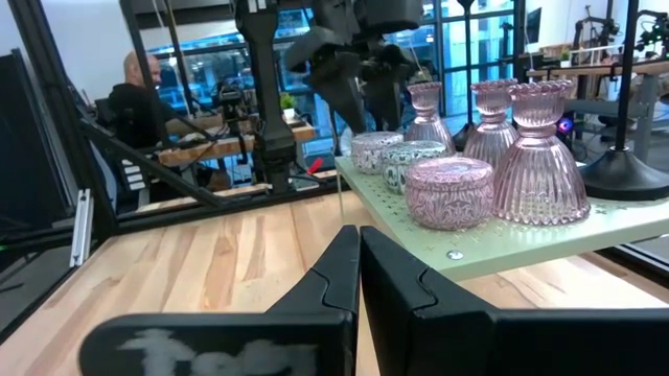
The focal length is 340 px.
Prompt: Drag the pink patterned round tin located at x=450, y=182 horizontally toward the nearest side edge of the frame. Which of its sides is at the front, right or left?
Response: right

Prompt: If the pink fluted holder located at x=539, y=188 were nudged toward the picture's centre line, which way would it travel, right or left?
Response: left

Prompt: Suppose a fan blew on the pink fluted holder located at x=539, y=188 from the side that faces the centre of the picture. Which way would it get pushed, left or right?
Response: right

